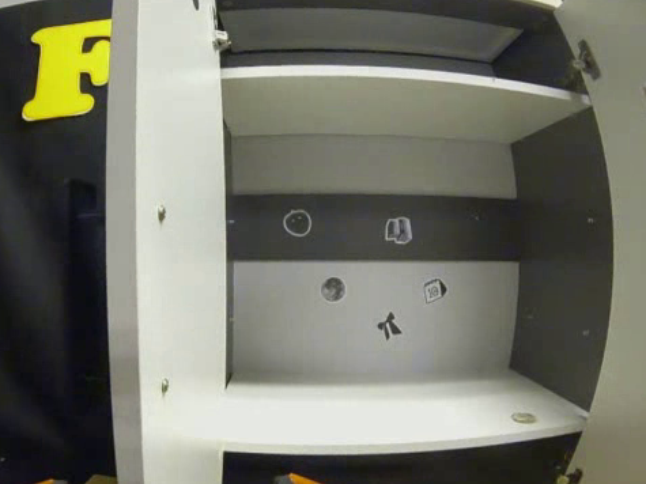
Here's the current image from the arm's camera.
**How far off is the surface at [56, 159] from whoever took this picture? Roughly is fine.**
82 centimeters.

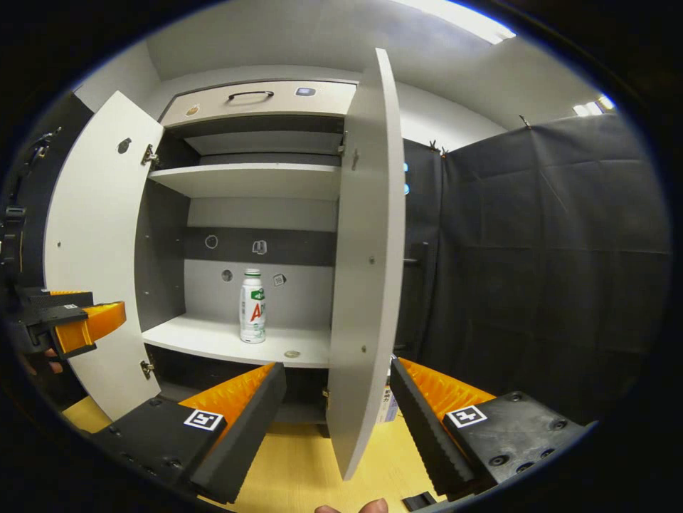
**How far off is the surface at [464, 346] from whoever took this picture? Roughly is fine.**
91 centimeters.

